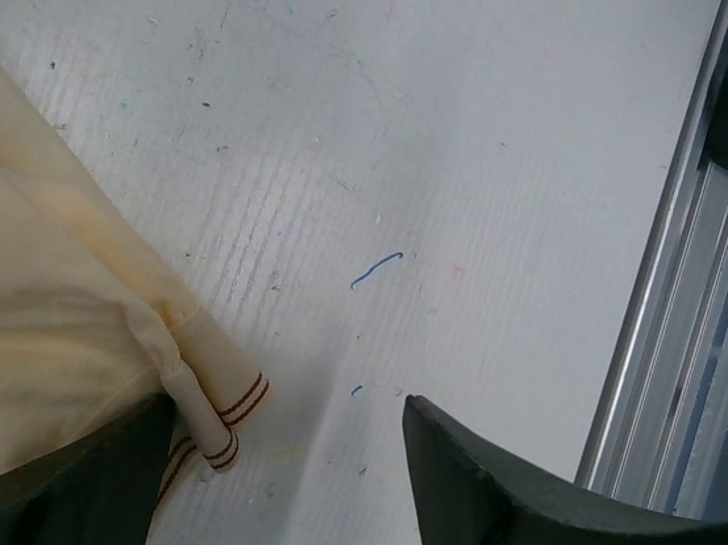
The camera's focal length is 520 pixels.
Shifting my gaze from the underwear at column 5, row 291 to the metal rail at column 662, row 331 in this shot, do my eyes move left or right? -> right
Suppose a hand presses on the camera-view left side of the underwear at column 5, row 291 and shoves it sideways; will the underwear at column 5, row 291 go away from the gripper or toward the gripper? -> toward the gripper
Is it correct to say that the metal rail at column 662, row 331 sits nearer to the camera than the underwear at column 5, row 291? -> no
In a depth map from this camera where larger values mean farther, would the metal rail at column 662, row 331 have a larger value than the underwear at column 5, row 291? -> yes
